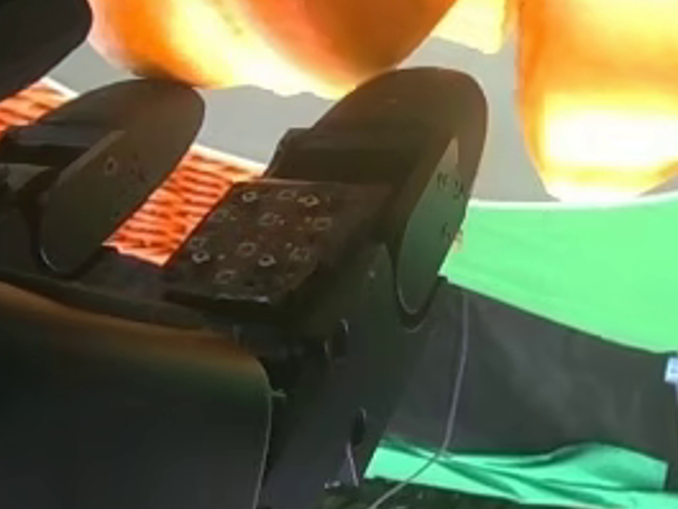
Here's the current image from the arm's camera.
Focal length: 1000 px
[request] distance camera the spot at (646, 305)
In meters, please.
[reply] 0.716 m
[request] Which is nearer to us in this shot, the spot at (520, 349) or the spot at (651, 310)?
[reply] The spot at (651, 310)
[request] Q: distance between the spot at (663, 479) and the spot at (344, 52) (meters)?
[reply] 1.203 m
[request] Please report the distance between the lens and the spot at (612, 313). In meters, please.
[reply] 0.749 m
